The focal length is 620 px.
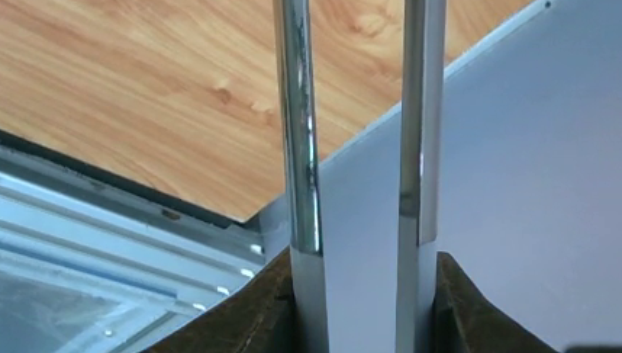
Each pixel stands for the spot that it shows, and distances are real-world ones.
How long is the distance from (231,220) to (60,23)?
19.8cm

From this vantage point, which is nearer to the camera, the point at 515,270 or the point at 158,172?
the point at 515,270

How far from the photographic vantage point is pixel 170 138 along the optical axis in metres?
0.349

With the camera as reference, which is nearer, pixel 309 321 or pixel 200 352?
pixel 200 352

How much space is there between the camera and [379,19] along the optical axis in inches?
11.80

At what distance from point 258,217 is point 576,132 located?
23.5cm

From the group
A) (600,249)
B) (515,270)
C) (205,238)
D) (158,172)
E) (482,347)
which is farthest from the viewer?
(205,238)

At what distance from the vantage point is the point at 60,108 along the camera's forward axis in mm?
325

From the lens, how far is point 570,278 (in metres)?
0.290

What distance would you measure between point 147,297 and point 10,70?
0.222 meters

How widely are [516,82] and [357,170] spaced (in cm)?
11.4

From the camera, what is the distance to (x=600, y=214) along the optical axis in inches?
11.44

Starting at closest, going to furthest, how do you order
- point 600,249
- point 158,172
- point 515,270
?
point 600,249 < point 515,270 < point 158,172

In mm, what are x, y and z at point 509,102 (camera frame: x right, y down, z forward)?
(117, -43, 354)

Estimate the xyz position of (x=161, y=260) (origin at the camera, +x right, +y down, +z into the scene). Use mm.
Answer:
(-101, 58, 444)

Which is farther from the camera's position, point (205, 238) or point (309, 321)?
point (205, 238)

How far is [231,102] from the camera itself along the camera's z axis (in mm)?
333

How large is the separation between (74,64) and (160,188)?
0.098 meters

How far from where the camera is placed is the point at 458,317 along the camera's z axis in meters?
0.093

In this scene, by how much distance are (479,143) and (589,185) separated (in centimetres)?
7.6

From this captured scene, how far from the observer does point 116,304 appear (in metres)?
0.479

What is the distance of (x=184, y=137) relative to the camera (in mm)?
350

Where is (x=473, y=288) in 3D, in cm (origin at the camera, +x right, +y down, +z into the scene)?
(2.9, 2.0, 10.8)
